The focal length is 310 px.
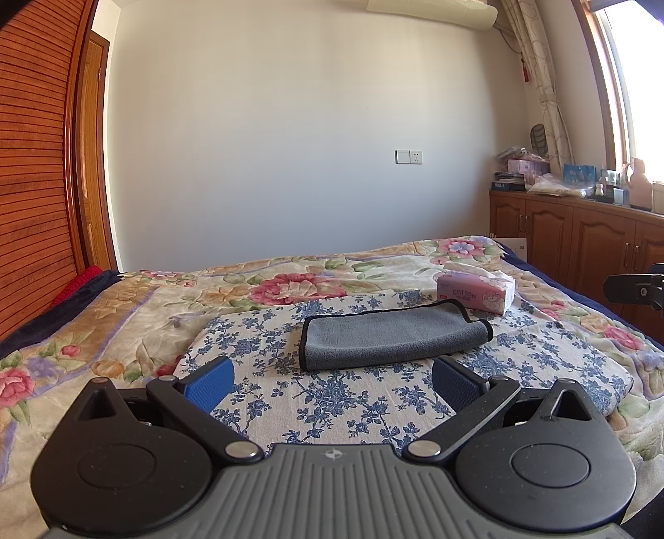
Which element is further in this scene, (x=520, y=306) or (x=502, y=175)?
(x=502, y=175)

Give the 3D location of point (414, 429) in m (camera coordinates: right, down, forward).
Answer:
(0.085, 0.152, 0.296)

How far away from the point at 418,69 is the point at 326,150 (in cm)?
83.5

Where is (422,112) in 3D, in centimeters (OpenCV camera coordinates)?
(54.8, -108.4, 164.8)

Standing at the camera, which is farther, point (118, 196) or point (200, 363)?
point (118, 196)

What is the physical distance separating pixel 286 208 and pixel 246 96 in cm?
73.9

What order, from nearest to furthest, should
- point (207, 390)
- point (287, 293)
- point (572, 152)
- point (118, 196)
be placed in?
point (207, 390), point (287, 293), point (572, 152), point (118, 196)

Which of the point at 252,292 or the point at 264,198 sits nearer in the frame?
the point at 252,292

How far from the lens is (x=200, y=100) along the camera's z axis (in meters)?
1.470

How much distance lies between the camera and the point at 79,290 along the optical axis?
26.51 inches

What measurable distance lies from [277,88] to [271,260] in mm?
1143

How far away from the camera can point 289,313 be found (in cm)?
64.4

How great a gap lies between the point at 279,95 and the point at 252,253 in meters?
0.966

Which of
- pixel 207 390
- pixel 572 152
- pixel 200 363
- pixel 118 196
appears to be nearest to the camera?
pixel 207 390

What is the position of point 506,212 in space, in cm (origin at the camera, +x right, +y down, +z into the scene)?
(109.0, -47.1, 169.6)

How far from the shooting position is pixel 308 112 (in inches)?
62.46

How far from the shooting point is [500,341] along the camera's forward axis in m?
0.449

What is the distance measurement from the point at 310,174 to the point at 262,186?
28.6 cm

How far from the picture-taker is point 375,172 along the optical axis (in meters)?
1.742

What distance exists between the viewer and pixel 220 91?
1.469 metres

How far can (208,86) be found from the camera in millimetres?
1445

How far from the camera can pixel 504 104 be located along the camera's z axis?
5.403ft

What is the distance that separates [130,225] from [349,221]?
141.8 cm
